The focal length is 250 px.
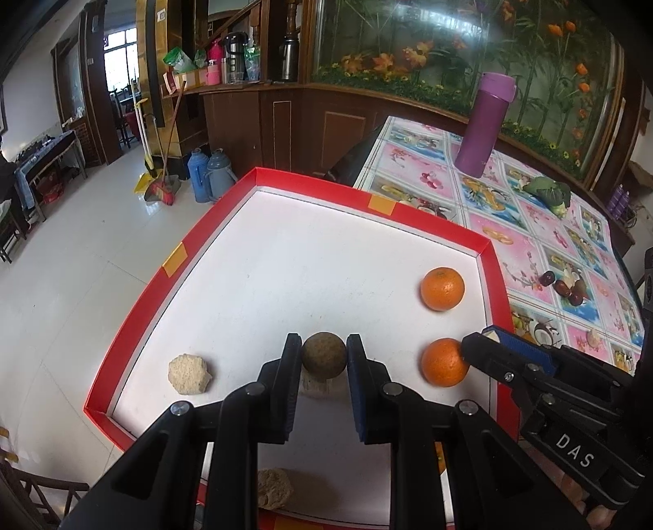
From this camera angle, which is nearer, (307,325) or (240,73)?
(307,325)

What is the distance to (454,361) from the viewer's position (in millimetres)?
129

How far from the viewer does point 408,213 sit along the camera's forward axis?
0.759 ft

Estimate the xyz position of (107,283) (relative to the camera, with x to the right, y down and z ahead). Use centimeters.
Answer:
(-124.6, 4.1, 104.6)

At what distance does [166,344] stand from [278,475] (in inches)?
4.25

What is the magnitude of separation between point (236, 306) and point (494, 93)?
0.488 metres

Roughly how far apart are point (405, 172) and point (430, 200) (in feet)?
0.231

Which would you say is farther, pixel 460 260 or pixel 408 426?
pixel 460 260

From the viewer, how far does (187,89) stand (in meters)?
1.117

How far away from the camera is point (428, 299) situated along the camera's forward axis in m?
0.176

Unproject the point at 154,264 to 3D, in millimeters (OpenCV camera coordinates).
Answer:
(-934, -62, 1160)

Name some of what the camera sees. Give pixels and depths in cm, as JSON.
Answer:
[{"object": "round brown fruit", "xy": [323, 358], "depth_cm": 11.0}, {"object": "red-rimmed tray", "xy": [212, 228], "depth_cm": 19.6}]

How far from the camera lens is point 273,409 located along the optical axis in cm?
7.3

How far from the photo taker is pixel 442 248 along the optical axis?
0.238 metres

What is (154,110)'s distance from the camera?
1253 mm

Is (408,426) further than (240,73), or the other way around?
(240,73)

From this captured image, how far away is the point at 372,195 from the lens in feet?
0.754

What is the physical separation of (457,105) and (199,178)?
61.16 inches
